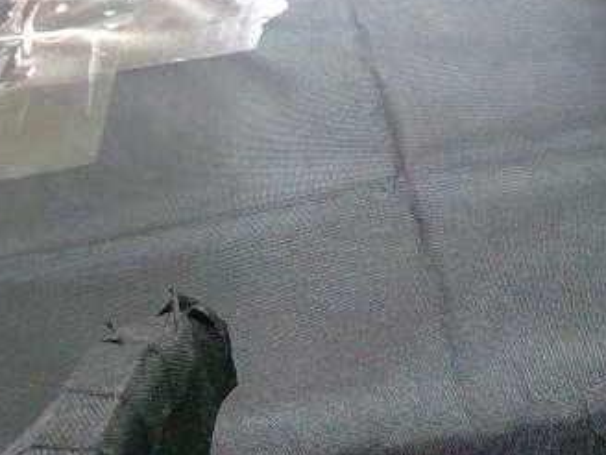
- How far is the surface at [65, 424] from where the picture was taken?
- 72 millimetres
- Straight-line distance, the surface at [590, 361] to the surface at [340, 267]?
- 61 millimetres
- From the camera, how far is the surface at [89, 298]?
- 185 millimetres
